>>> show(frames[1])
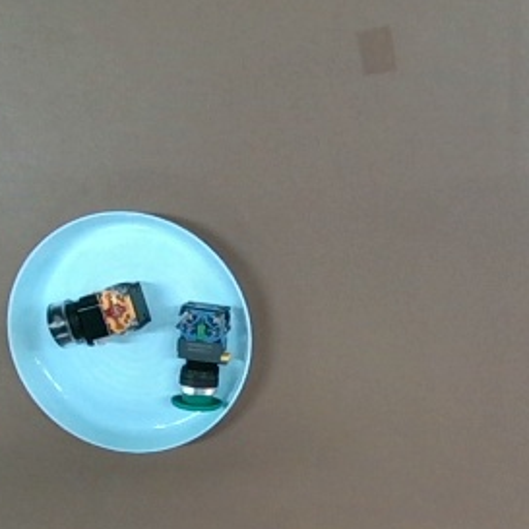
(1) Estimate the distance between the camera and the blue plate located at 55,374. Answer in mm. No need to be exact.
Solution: Depth: 583 millimetres.
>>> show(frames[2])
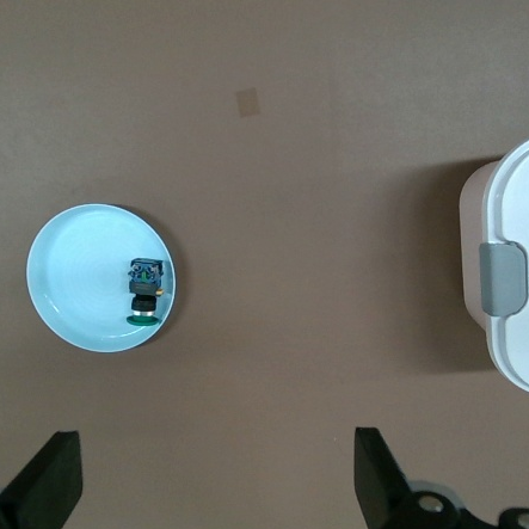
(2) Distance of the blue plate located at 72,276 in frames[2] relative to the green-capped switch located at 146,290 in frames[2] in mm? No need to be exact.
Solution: About 104 millimetres, straight-line.
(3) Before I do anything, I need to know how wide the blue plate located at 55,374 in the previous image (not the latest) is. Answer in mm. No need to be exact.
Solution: It's about 184 millimetres across.
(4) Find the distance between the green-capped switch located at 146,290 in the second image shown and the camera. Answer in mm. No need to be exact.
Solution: The green-capped switch located at 146,290 in the second image shown sits about 548 millimetres away.
